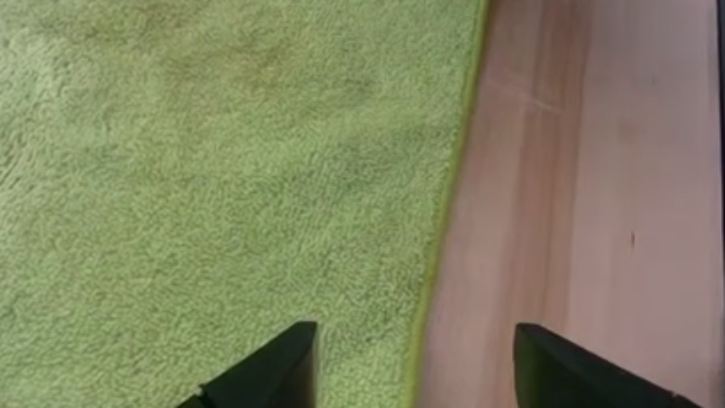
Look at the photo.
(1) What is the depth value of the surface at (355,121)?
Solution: Its depth is about 23.4 cm.
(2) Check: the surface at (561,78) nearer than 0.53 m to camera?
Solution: yep
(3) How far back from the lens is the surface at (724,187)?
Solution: It's roughly 25.8 cm from the lens.
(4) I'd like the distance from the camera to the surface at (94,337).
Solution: Maybe 17.8 cm.
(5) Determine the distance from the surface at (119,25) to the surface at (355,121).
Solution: Close to 10.1 cm.
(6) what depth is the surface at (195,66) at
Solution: The surface at (195,66) sits about 23.1 cm away.
